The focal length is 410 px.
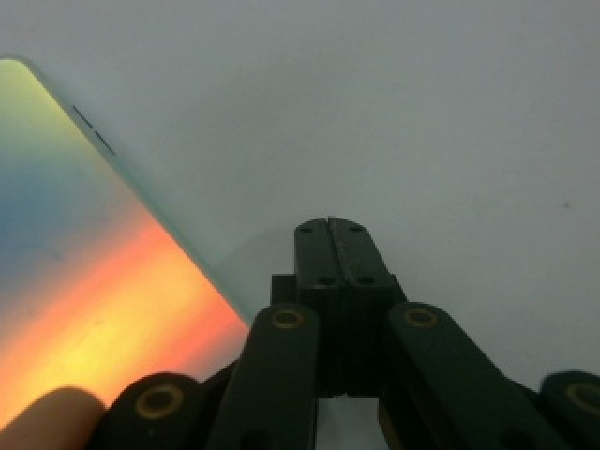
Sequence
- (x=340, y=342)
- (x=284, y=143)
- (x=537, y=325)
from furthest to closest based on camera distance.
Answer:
(x=284, y=143)
(x=537, y=325)
(x=340, y=342)

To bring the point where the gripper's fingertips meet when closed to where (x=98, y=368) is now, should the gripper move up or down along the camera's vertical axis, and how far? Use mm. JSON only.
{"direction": "down", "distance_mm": 31}

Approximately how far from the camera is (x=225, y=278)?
116 mm

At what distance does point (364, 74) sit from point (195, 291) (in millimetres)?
90

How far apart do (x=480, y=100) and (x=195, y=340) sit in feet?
0.380

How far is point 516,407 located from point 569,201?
94 millimetres

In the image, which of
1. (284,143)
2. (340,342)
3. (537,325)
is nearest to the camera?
(340,342)

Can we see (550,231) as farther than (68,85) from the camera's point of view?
No

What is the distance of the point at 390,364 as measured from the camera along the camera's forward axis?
7.0 centimetres

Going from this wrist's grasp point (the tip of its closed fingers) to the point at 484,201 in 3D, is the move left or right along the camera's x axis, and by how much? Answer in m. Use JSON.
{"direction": "right", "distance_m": 0.047}

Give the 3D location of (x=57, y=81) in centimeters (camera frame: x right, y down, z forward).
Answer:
(-8.5, -5.0, 14.0)

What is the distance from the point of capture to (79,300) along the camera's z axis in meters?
0.114

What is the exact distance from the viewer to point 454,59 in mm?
140

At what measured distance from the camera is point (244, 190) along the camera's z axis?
0.125 meters

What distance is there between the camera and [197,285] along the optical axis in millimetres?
115

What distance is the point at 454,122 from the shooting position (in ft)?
0.431

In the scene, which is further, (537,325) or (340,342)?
(537,325)

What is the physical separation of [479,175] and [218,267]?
83 millimetres

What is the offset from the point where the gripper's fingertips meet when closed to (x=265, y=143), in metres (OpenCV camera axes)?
(-0.019, -0.034, 0.017)

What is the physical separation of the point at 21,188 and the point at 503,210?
0.149 meters

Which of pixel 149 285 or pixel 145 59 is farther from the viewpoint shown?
pixel 145 59

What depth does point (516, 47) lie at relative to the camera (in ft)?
0.461

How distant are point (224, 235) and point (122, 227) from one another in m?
0.031

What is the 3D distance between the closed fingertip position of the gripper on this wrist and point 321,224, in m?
0.008

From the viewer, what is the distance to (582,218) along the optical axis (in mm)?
119

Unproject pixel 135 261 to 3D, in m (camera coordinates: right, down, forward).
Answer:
(-0.048, 0.011, 0.118)

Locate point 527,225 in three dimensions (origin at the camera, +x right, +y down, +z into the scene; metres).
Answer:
(0.066, 0.000, 0.119)
